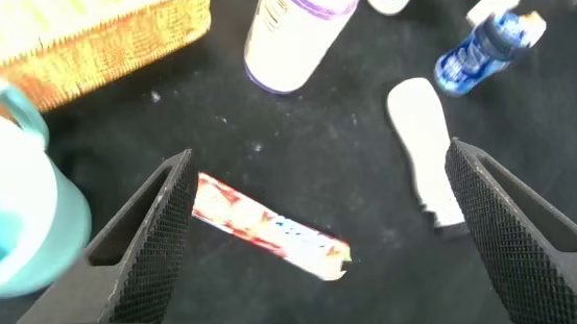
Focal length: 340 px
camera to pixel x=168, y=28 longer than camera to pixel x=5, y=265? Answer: yes
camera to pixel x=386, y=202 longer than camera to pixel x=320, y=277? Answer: yes
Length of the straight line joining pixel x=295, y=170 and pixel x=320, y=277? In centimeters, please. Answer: 8.9 centimeters
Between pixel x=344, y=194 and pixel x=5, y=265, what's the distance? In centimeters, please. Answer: 22.7 centimeters
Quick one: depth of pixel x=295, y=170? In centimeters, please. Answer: 28.6 centimeters
